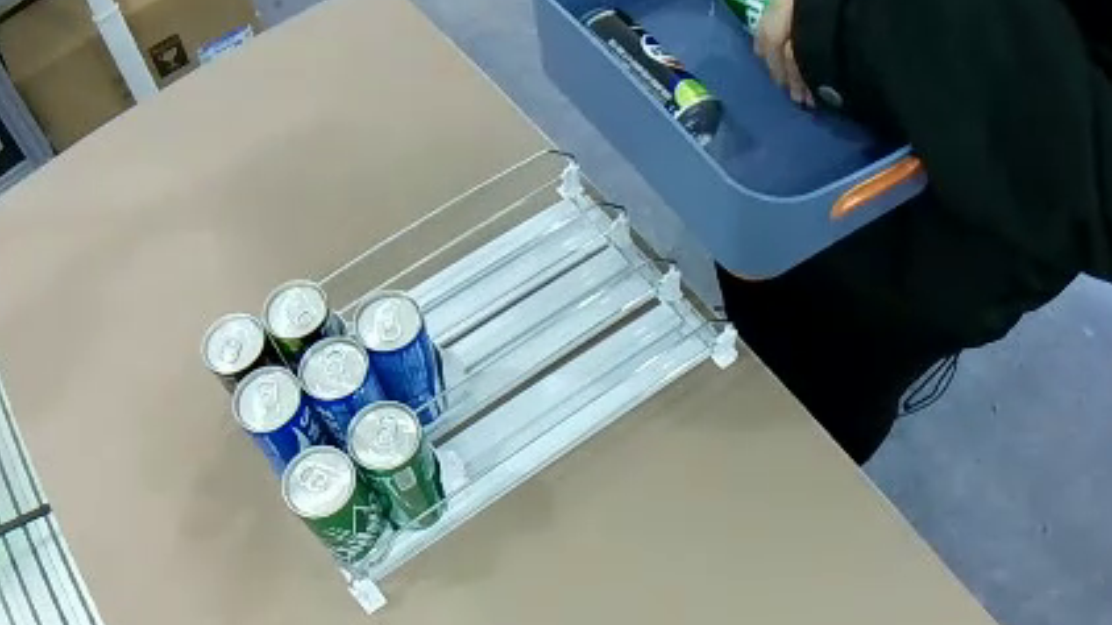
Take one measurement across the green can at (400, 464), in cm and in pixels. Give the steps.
Physical size ≈ 4.9 cm
Opposite edges: (368, 481), (431, 449)
Size in pixels = sqrt((431 - 368)^2 + (481 - 449)^2) = 71 px
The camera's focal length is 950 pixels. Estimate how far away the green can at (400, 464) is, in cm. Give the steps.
Depth = focal length * physical size / size in pixels = 950 * 4.9 / 71 = 65.6 cm
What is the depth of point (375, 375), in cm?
68.7
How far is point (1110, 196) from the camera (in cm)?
53.7
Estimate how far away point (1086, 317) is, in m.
1.94
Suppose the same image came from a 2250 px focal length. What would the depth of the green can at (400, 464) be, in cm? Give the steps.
Depth = focal length * physical size / size in pixels = 2250 * 4.9 / 71 = 155.3 cm
